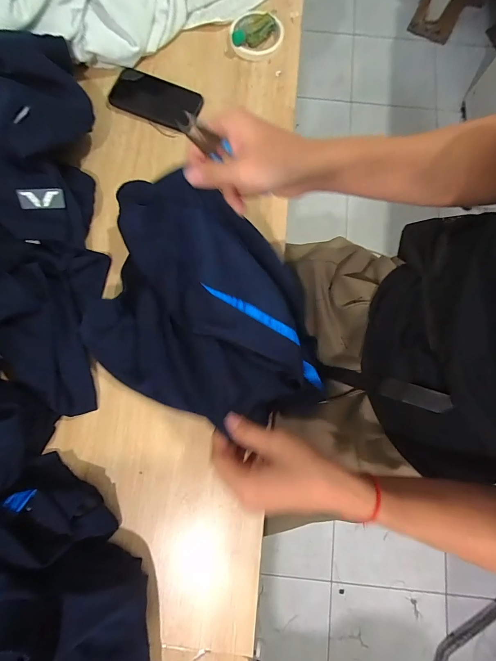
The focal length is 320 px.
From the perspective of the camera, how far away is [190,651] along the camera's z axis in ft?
1.314

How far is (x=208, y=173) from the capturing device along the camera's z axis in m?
0.341

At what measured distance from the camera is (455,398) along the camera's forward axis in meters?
0.349

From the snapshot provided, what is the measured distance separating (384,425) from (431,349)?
11.5 centimetres

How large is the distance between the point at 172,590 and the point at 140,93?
0.754 metres

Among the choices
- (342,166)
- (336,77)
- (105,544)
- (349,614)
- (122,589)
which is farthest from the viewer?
(336,77)

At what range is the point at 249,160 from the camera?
31.8 centimetres

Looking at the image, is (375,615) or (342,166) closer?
(342,166)

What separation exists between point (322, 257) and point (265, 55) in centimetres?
38.1

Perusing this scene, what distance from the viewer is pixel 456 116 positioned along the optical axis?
1.671m

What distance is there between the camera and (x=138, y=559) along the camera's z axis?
16.13 inches

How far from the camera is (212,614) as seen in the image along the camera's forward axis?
41.2 centimetres

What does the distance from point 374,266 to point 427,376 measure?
0.631 feet

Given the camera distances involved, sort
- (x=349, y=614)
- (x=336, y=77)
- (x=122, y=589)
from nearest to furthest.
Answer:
(x=122, y=589), (x=349, y=614), (x=336, y=77)

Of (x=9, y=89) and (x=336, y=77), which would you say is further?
(x=336, y=77)

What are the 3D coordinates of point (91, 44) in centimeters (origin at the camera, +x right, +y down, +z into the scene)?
(-25.7, -46.7, 51.8)

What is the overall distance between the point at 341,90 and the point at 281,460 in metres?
1.858

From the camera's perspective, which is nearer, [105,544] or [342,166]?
[342,166]

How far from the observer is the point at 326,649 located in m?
1.105

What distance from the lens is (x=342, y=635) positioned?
1.127m

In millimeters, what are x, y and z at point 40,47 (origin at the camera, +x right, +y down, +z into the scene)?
(-319, -436, 488)

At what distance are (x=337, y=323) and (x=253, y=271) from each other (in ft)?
0.620

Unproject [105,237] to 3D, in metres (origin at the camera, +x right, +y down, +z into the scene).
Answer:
(-0.224, -0.147, 0.499)
